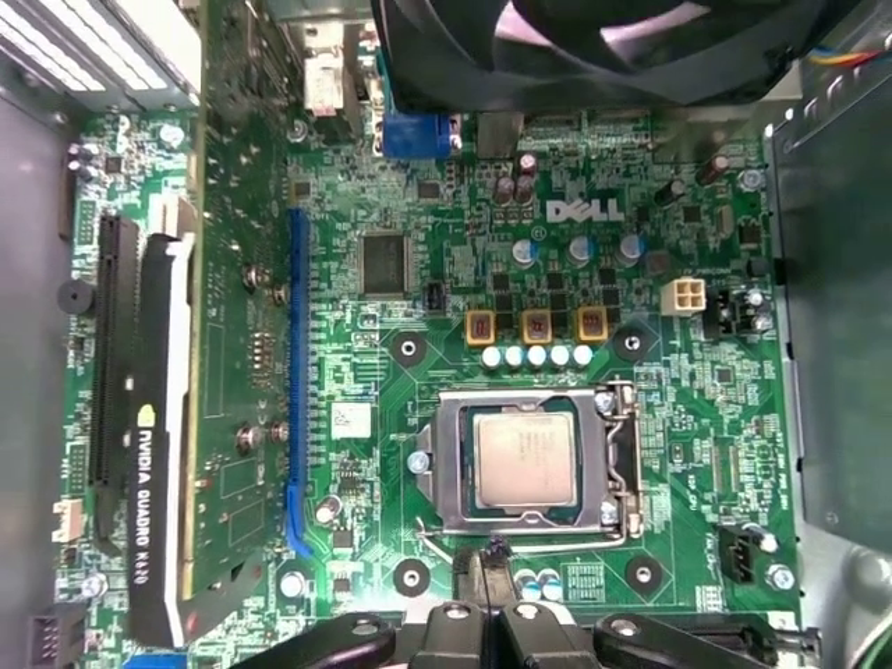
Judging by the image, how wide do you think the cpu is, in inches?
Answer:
Approx. 1.3 in.
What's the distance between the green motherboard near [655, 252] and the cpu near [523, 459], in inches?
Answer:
Approx. 3.2 in.
